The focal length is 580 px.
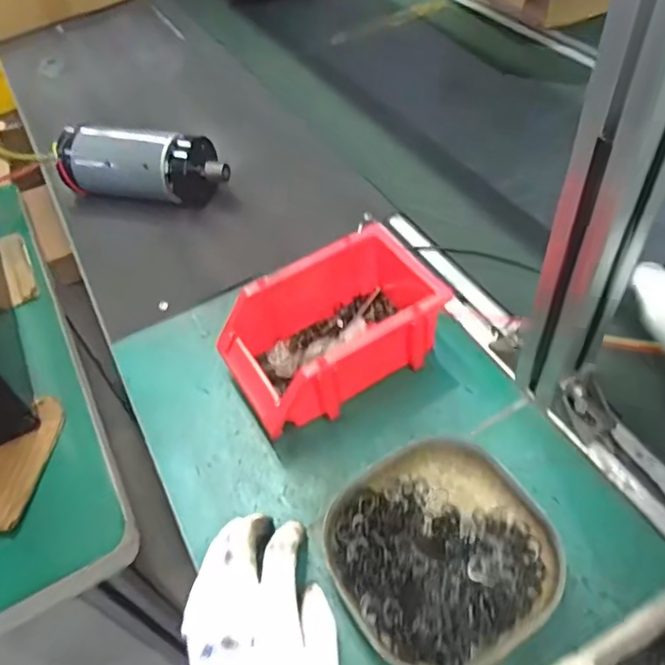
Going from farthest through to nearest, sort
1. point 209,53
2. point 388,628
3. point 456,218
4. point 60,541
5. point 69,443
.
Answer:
point 209,53 → point 456,218 → point 69,443 → point 60,541 → point 388,628

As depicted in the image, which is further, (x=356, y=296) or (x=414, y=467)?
(x=356, y=296)

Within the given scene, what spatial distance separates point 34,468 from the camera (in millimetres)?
482

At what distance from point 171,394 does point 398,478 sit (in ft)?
0.754

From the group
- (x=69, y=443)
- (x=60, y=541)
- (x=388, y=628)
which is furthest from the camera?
(x=69, y=443)

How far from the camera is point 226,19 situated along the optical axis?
1067 mm

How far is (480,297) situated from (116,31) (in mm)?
911

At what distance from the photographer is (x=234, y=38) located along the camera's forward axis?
3.316ft

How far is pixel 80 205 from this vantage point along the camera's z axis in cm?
72.7

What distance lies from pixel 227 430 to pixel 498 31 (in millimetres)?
774

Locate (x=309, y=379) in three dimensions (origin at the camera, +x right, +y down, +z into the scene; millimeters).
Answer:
(-18, 36, 443)

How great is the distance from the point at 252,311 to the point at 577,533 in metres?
0.312

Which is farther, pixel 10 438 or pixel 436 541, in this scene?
pixel 10 438

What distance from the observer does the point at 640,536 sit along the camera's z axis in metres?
0.405

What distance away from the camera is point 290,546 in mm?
397

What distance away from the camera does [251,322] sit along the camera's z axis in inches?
20.55

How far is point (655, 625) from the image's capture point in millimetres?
339

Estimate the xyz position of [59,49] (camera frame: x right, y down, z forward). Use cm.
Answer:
(-48.5, -50.3, 103.2)

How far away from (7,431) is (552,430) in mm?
455

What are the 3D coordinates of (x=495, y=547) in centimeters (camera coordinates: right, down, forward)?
(11.5, 15.1, 40.8)

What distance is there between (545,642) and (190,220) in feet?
1.810

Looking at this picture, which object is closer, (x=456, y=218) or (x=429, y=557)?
(x=429, y=557)

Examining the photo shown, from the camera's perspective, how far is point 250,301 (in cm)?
50.8
